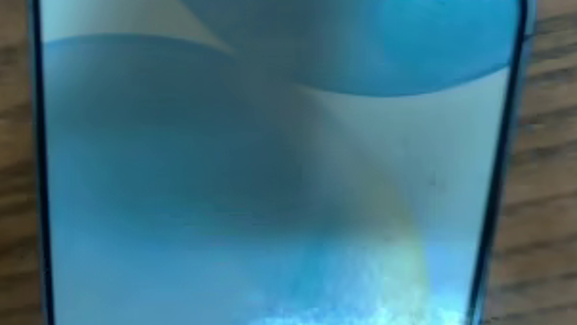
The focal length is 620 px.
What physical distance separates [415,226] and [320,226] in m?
0.016

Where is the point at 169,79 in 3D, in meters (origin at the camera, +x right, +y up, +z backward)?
(-0.019, 0.013, -0.095)

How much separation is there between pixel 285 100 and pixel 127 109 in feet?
0.082

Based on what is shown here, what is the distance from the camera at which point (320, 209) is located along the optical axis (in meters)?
0.102

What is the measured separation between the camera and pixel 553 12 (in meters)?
0.102

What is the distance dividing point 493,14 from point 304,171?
0.121ft

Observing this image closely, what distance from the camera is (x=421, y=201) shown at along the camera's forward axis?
10.1 centimetres

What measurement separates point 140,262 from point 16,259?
0.027 meters

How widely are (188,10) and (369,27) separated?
0.027 m

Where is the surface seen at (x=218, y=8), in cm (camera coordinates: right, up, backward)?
(-1.1, 2.3, -9.3)

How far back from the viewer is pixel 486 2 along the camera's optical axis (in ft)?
0.302

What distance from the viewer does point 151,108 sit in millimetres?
97

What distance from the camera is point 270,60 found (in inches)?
3.73

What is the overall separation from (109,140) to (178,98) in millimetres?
13

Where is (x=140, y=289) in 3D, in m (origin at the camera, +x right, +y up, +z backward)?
(-0.026, -0.022, -0.106)

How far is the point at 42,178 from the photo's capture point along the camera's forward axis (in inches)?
3.95

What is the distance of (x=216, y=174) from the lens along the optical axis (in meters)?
0.100

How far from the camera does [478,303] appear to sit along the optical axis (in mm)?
107
